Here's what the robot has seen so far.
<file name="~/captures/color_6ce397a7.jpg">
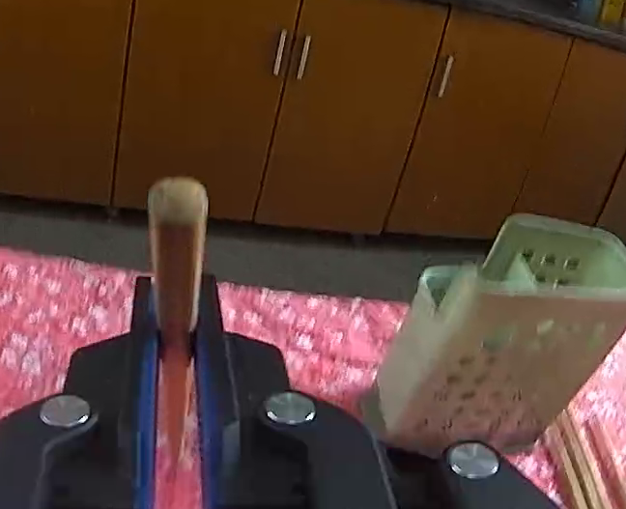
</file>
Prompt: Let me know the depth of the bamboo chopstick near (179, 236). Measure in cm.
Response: 8.6

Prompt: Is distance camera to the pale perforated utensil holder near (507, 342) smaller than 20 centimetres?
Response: No.

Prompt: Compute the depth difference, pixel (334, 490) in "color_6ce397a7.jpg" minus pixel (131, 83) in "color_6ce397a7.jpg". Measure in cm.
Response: -121.9

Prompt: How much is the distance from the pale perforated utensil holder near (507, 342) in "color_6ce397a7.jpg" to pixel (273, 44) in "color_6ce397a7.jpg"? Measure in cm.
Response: 115.4

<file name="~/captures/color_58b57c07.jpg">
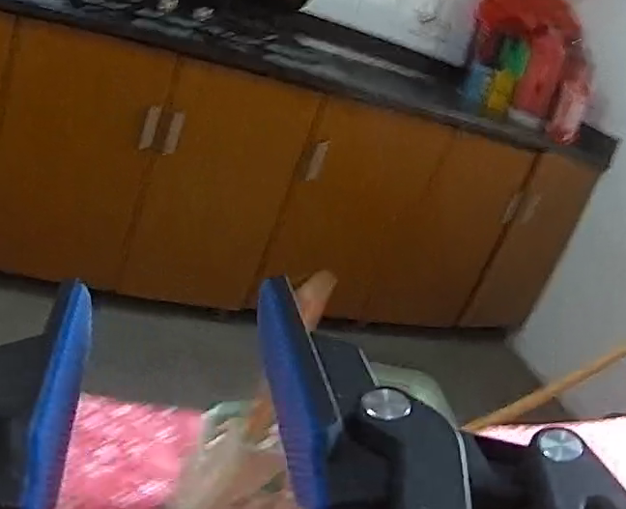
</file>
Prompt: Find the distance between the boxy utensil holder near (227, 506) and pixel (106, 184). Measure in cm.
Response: 118.3

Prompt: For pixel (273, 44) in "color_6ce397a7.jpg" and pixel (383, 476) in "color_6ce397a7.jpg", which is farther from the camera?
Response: pixel (273, 44) in "color_6ce397a7.jpg"

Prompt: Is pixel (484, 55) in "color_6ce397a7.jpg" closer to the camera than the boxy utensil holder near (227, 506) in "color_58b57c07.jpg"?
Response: No.

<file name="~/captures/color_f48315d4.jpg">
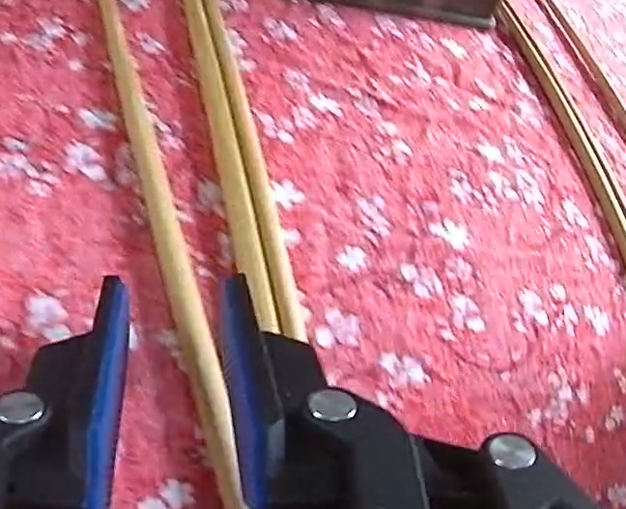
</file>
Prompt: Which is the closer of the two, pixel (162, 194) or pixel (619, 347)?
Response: pixel (162, 194)

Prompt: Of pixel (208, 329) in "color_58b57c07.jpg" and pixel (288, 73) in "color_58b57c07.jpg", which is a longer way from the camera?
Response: pixel (208, 329) in "color_58b57c07.jpg"

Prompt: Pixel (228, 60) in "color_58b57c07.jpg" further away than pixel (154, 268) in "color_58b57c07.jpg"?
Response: No.

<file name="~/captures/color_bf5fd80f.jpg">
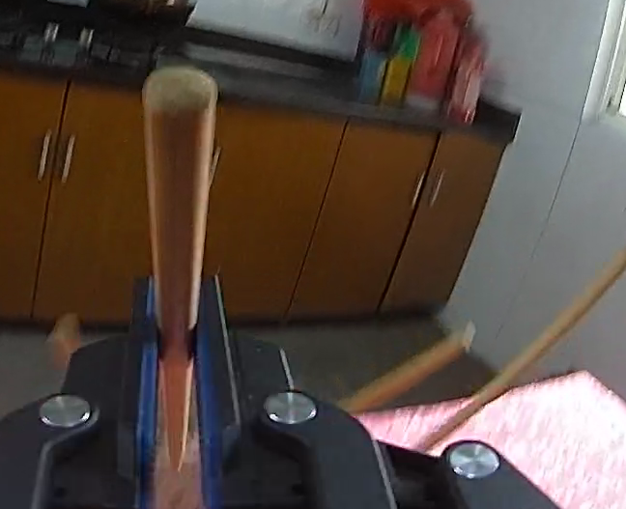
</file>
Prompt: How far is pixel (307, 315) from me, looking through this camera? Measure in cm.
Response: 197.8

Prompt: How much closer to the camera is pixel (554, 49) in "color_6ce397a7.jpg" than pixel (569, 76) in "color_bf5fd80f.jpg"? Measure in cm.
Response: 39.4

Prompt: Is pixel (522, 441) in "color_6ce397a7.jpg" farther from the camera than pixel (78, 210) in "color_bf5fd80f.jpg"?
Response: No.

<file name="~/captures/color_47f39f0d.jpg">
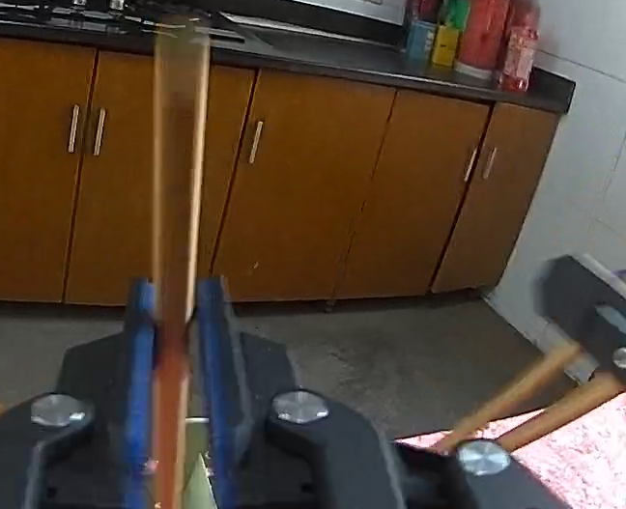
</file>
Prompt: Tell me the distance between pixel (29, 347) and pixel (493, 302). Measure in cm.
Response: 164.9

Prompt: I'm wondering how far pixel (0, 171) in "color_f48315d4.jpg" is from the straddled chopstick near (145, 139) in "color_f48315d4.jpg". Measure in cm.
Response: 4.2

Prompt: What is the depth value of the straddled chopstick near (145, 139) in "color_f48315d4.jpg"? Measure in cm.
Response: 16.0

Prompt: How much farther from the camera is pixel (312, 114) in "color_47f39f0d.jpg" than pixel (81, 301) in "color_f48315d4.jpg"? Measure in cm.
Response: 132.7

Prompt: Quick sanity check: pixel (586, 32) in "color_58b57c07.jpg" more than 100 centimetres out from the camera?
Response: Yes.

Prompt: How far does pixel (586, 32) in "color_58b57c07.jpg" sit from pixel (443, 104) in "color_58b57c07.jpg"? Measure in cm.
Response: 87.5

